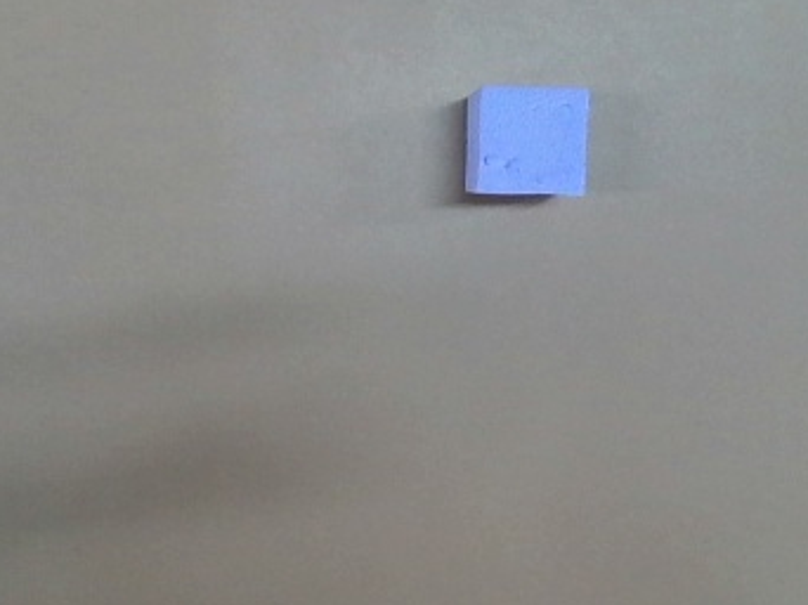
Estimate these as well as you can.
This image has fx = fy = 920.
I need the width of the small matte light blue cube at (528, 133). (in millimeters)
Probably around 64 millimeters.

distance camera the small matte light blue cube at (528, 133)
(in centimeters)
The camera is 51 centimeters from the small matte light blue cube at (528, 133).

